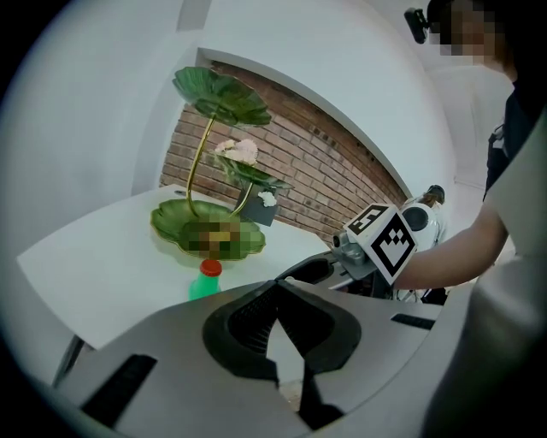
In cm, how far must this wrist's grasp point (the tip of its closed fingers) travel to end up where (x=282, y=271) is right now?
19.9

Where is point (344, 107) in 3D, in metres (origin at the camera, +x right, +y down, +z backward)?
(0.359, -0.578, -0.494)

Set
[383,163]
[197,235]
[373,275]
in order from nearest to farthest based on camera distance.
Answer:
1. [373,275]
2. [197,235]
3. [383,163]

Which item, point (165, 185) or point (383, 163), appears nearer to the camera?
point (165, 185)

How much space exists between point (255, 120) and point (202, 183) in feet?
1.898

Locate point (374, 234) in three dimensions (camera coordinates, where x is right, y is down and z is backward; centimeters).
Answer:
(10.2, 1.6, -11.3)

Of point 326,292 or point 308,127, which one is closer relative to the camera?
point 326,292

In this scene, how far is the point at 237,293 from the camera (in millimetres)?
79

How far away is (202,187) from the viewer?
63.6 centimetres

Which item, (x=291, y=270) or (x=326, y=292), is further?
(x=291, y=270)

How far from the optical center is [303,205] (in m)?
0.805

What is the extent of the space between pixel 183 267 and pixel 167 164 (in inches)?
26.34

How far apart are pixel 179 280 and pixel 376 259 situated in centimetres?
25.5

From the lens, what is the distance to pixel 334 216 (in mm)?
888

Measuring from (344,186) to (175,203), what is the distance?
3.058 ft

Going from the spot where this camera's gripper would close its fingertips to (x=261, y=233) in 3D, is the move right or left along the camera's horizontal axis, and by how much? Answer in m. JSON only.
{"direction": "left", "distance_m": 0.043}

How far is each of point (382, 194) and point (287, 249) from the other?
108.6cm

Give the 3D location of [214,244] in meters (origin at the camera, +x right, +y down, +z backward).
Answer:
(-0.126, 0.052, -0.251)

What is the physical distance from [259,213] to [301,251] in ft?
0.706

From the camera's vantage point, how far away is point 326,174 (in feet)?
2.499

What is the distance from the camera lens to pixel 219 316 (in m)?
0.054

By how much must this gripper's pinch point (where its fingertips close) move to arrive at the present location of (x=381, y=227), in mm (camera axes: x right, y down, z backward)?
(103, -45, -2)

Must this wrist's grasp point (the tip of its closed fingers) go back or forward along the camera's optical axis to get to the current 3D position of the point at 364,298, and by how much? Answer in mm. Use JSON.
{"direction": "back", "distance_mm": 49}

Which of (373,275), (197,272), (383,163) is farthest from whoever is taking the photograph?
(383,163)

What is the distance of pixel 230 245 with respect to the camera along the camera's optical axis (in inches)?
10.76

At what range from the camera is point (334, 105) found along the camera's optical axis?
1.590 ft

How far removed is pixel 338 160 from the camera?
2.448 feet
